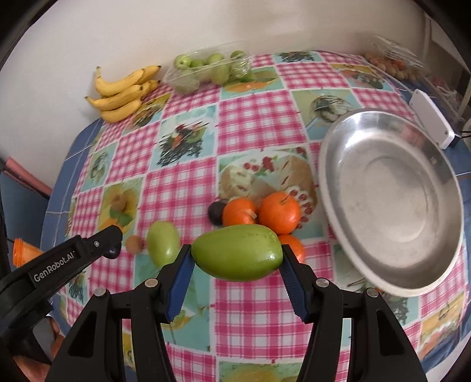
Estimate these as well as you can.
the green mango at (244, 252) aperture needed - 3.4 centimetres
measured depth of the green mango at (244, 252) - 9.7 centimetres
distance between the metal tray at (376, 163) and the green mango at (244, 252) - 20.3 centimetres
